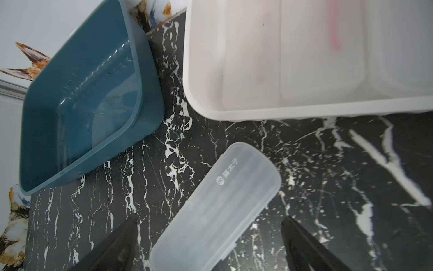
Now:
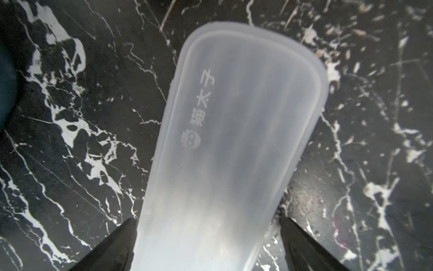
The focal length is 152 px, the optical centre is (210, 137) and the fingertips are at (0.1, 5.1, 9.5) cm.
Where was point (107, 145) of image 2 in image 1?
[182, 164]
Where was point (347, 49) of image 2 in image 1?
[300, 174]
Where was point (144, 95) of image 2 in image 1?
[208, 151]
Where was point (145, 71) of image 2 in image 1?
[212, 142]
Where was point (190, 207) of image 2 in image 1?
[207, 212]
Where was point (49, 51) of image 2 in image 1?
[178, 117]
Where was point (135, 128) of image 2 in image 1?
[198, 163]
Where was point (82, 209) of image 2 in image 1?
[155, 188]
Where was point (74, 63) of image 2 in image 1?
[185, 126]
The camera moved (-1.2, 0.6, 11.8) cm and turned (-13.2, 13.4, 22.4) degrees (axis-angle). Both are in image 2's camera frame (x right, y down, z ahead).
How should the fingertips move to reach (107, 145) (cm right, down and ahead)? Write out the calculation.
Match in image 1: (182, 164)
Lens distortion: small
With the camera's turn undone = (182, 164) rotated by (13.2, -13.4, -22.4) degrees = (151, 146)
Shift in x = 151 − 107 = 44 px
Pixels from centre = 151 − 210 = -59 px
Depth = (focal length × move right − pixels from centre × move ahead) ÷ shift = (152 × (-1.2) − (-59) × 11.8) ÷ 44 = (-182.4 − (-696.2)) ÷ 44 = 513.8 ÷ 44 = 11.7 cm
Right of the camera = (x − centre x) × depth ÷ focal length = (107 − 210) × 11.7 ÷ 152 = -7.9 cm
Down from the camera = (y − centre y) × depth ÷ focal length = (145 − 137) × 11.7 ÷ 152 = 0.6 cm
From the fingertips = (right, down, depth) − fingertips = (-7.9, 0.6, 11.7) − (0.1, 5.1, 9.5) = (-8.0, -4.5, 2.2) cm
Would the fingertips close on that exact spot? no
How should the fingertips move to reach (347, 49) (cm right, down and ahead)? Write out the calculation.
Match in image 1: (300, 174)
Lens distortion: small
With the camera's turn undone = (300, 174) rotated by (13.2, -13.4, -22.4) degrees = (257, 111)
Shift in x = 257 − 347 = -90 px
Pixels from centre = 257 − 210 = 47 px
Depth = (focal length × move right − pixels from centre × move ahead) ÷ shift = (152 × (-1.2) − 47 × 11.8) ÷ (-90) = (-182.4 − 554.6) ÷ (-90) = -737 ÷ (-90) = 8.2 cm
Right of the camera ≈ 7.4 cm
Down from the camera ≈ -4.4 cm
From the fingertips = (right, down, depth) − fingertips = (7.4, -4.4, 8.2) − (0.1, 5.1, 9.5) = (7.3, -9.5, -1.3) cm
Would the fingertips close on that exact spot? no
